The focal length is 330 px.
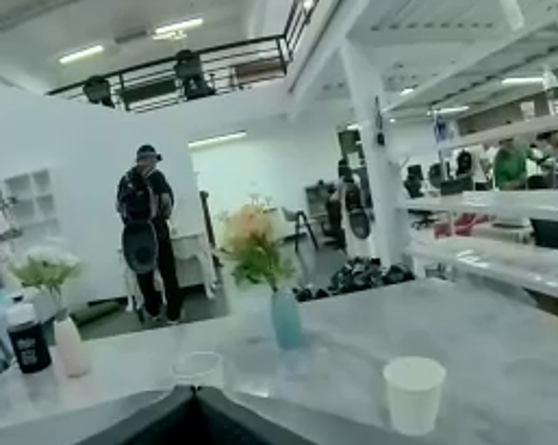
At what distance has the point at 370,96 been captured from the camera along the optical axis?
3.04m

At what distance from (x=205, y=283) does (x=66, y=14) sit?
560.0 cm

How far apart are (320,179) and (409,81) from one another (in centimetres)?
206.8

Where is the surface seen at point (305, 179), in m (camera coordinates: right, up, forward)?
(0.443, 0.720, 5.544)

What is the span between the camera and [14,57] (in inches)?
175.41

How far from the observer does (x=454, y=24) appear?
3548mm

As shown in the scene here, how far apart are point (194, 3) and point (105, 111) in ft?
10.59

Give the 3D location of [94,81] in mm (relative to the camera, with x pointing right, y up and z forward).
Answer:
(-2980, 2434, 4663)

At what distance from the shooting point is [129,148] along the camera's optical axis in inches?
138.40

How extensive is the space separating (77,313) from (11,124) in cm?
248.6

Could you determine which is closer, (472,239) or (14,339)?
(14,339)

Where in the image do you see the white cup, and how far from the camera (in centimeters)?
[413,393], 34.1 centimeters

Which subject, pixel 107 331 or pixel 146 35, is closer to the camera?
pixel 107 331

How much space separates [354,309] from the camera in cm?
78.1

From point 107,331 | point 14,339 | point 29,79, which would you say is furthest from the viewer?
point 29,79

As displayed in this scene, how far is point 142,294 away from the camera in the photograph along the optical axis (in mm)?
3040

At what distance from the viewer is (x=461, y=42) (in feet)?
11.89

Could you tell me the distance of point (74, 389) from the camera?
50.8 centimetres
